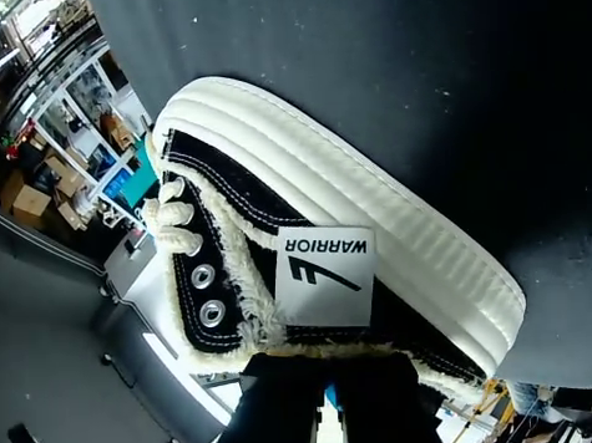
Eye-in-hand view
| object width the white label at 325,263 (centimeters) | 3 |
